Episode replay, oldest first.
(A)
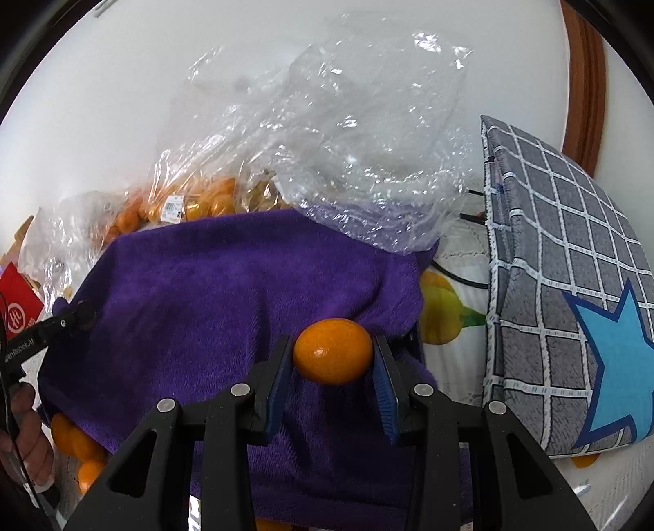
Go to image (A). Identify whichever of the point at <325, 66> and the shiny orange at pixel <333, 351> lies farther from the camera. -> The point at <325, 66>.
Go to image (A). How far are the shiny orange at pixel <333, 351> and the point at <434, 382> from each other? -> Around 4.8 cm.
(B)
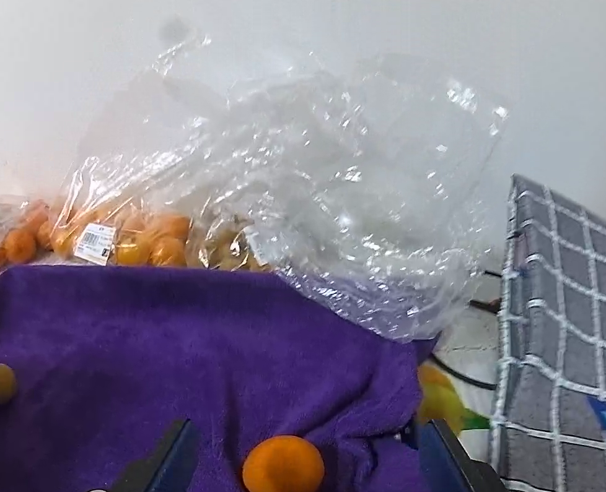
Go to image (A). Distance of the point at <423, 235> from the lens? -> Around 15.3 cm.
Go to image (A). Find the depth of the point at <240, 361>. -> Around 14.8 cm.
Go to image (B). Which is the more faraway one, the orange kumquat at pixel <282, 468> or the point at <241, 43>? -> The point at <241, 43>.
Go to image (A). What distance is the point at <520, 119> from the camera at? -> Around 25.6 cm.
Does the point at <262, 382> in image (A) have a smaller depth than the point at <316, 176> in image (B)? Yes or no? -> Yes.
